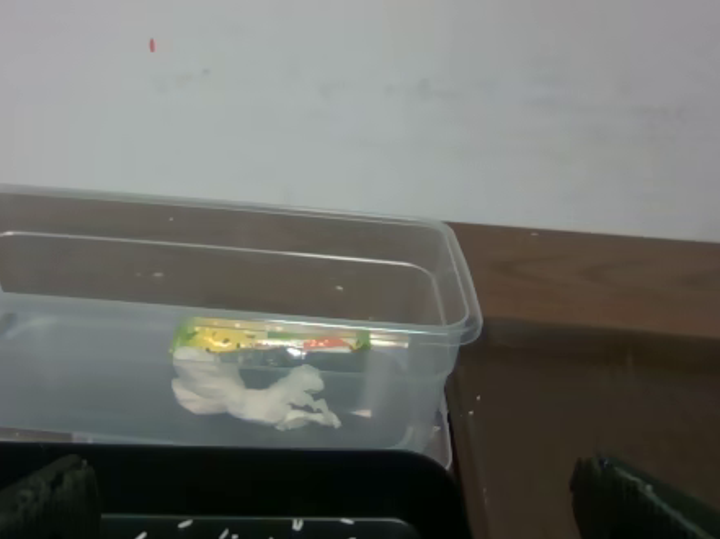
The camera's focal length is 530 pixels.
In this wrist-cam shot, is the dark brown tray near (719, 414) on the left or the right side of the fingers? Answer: right
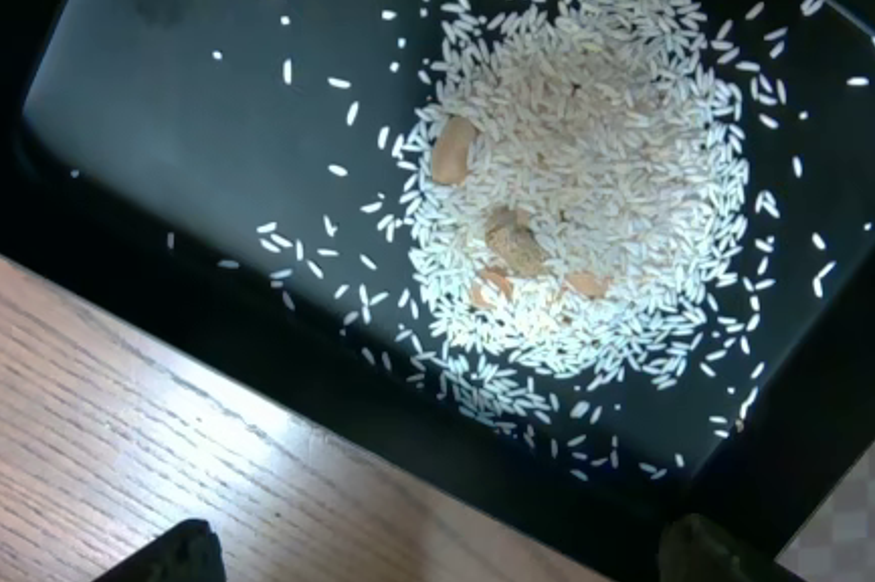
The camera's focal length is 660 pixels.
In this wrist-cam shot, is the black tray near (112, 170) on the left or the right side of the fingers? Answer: left
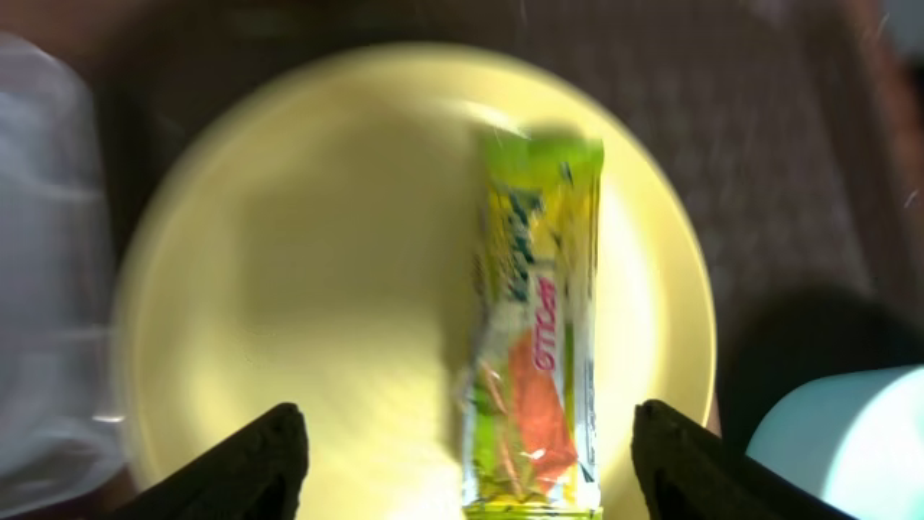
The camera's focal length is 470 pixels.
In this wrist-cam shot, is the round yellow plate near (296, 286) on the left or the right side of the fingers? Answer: left
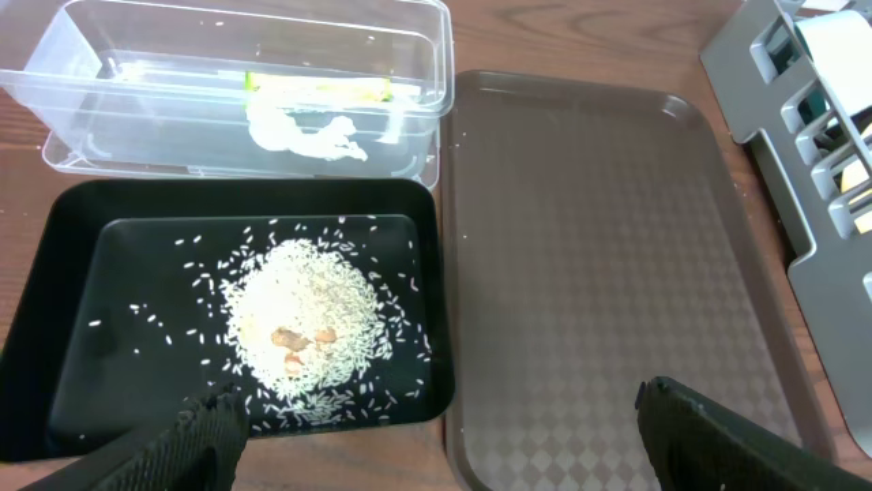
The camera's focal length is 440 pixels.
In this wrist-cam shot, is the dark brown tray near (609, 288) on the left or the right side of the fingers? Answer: right
